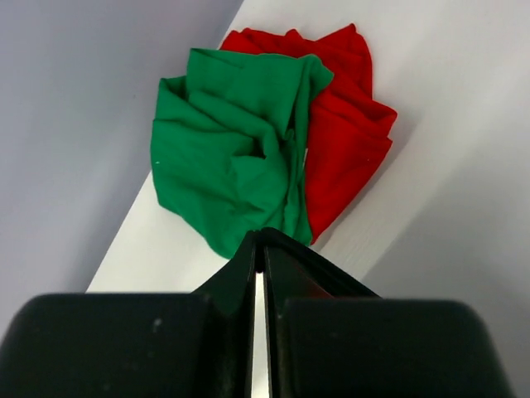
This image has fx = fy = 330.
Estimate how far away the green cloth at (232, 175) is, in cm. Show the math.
Physical size ≈ 21.1 cm
Endpoints: (222, 256), (248, 55)
Apparent size = √((248 - 222)² + (256 - 55)²) = 203 px
Depth = focal length × physical size / apparent size = 330 × 21.1 / 203 = 34.3 cm
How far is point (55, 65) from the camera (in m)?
0.31
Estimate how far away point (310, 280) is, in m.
0.09
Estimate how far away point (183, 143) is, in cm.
35.9
